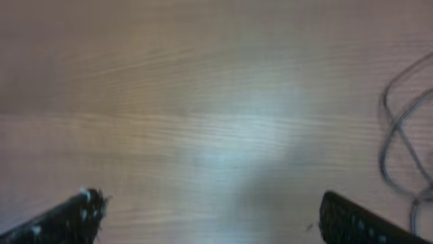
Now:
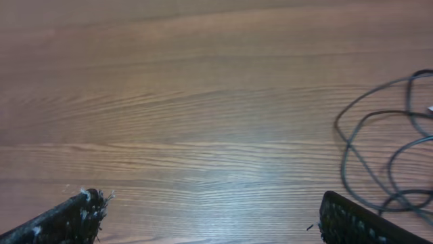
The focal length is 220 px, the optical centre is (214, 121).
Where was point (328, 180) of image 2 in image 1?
[363, 163]
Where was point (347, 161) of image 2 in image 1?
[389, 143]
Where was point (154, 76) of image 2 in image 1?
[160, 28]
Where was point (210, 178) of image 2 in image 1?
[230, 156]
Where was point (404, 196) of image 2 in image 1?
out of view
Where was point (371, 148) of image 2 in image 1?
[422, 127]
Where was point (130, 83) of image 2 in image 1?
[131, 36]
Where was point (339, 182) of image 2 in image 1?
[376, 166]
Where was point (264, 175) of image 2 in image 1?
[291, 155]
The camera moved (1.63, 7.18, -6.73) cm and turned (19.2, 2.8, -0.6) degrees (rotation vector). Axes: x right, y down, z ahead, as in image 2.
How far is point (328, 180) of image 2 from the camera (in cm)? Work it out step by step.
In image 1: (363, 163)
Lens distortion: small
With the camera's turn undone = (363, 163) rotated by (-19.2, -2.8, 0.6) degrees = (365, 247)
Disparity in y = 247 - 180 = 67 px
Pixels from centre = 247 - 121 = 126 px
Depth = (focal length · move down - pixels from centre · move ahead) / disparity = (220 · 7.18 - 126 · (-6.73)) / 67 = (1579.6 - (-847.98)) / 67 = 2427.58 / 67 = 36.2 cm
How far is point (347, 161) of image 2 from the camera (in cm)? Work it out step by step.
In image 1: (389, 143)
Lens distortion: small
With the camera's turn undone = (389, 143) rotated by (-19.2, -2.8, 0.6) degrees = (387, 223)
Disparity in y = 223 - 161 = 62 px
Pixels from centre = 223 - 121 = 102 px
Depth = (focal length · move down - pixels from centre · move ahead) / disparity = (220 · 7.18 - 102 · (-6.73)) / 62 = (1579.6 - (-686.46)) / 62 = 2266.06 / 62 = 36.5 cm
